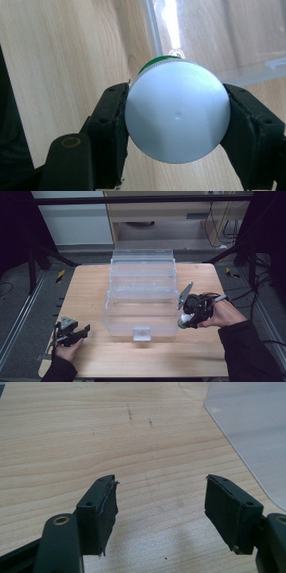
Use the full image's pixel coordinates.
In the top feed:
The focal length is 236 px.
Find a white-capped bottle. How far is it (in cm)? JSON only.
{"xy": [176, 116], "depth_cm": 8.4}
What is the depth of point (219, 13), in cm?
27.4
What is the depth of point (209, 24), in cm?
27.3
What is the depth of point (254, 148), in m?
0.071
